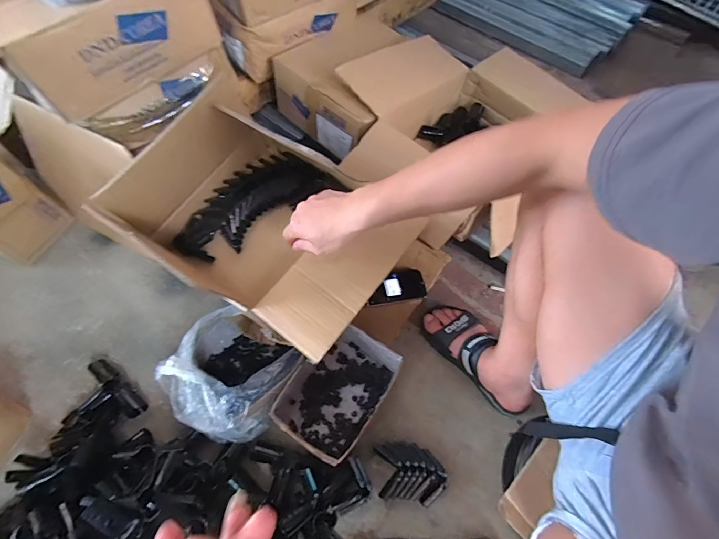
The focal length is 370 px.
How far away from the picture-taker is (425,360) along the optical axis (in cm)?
74.1

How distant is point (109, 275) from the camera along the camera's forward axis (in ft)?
2.62

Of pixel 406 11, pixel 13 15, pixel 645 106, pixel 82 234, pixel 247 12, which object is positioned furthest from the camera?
pixel 406 11

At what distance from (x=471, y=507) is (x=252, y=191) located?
703 mm

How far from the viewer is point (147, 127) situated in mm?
725

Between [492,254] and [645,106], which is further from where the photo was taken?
[492,254]

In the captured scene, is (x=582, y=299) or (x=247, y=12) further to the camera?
(x=247, y=12)

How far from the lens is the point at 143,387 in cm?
69.4

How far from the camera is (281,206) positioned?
73.6 cm

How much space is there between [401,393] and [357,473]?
160 millimetres

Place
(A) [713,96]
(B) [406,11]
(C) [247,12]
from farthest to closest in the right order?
1. (B) [406,11]
2. (C) [247,12]
3. (A) [713,96]

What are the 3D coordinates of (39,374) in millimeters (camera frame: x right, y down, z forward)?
(-603, 198, 690)

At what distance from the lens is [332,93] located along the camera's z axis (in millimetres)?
781

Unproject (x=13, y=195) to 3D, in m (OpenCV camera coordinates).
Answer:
(-0.669, -0.143, 0.709)

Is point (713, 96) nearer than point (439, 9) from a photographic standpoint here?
Yes

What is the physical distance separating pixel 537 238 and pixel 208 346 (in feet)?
1.99

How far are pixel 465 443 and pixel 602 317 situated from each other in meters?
0.36

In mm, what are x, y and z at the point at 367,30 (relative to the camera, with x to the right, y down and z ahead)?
(22, -642, 982)

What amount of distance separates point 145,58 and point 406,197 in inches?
22.31

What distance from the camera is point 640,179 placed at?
0.913 ft

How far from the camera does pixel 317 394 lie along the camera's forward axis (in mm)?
698

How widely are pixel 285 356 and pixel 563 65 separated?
4.449 feet

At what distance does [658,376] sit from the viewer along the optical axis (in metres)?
0.43
